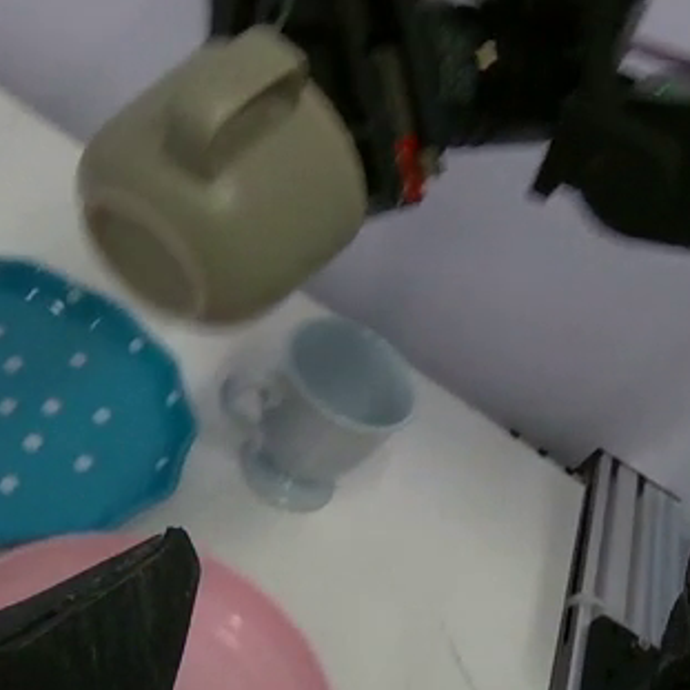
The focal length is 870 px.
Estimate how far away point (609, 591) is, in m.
0.660
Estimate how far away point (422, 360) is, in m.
0.753
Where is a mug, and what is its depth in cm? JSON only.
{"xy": [300, 404], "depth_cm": 47.2}
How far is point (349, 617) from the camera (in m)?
0.512
